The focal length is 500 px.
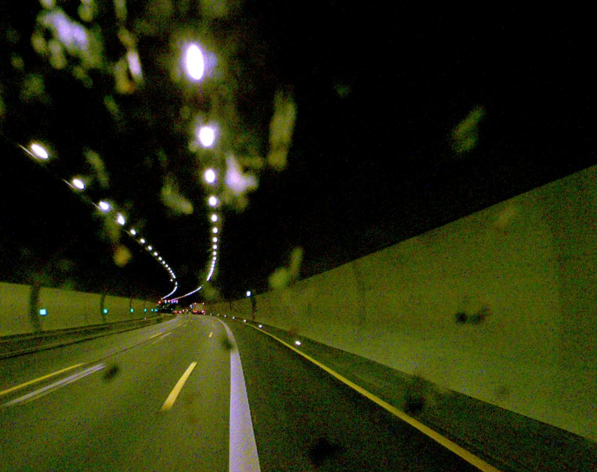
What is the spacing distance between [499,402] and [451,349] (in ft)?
6.60

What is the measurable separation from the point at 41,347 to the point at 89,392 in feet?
35.5

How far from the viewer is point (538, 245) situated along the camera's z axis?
285 inches

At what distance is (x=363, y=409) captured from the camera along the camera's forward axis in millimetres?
7264

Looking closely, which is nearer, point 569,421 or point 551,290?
point 569,421

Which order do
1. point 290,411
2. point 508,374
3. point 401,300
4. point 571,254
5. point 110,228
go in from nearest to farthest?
1. point 571,254
2. point 290,411
3. point 508,374
4. point 401,300
5. point 110,228

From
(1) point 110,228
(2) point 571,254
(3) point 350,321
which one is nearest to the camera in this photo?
(2) point 571,254

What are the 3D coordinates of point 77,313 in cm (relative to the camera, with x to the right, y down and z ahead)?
(-1901, 647, 4021)

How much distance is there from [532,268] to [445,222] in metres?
2.35

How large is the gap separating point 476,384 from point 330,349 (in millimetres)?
9063

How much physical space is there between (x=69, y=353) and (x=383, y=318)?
1103cm

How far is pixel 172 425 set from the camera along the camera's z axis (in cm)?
611

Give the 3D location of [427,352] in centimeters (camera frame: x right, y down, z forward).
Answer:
(261, 242, 1059)

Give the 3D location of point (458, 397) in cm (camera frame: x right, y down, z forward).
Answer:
(247, 255, 803)

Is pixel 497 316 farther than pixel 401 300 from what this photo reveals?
No

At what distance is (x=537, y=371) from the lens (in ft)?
23.1

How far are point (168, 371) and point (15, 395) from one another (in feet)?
13.1

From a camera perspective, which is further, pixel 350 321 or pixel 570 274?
pixel 350 321

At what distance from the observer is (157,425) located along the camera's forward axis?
6.15m

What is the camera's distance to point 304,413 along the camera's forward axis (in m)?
6.99

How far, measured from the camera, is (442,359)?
9913mm

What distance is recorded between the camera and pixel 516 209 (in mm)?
7502

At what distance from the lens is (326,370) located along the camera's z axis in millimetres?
11841
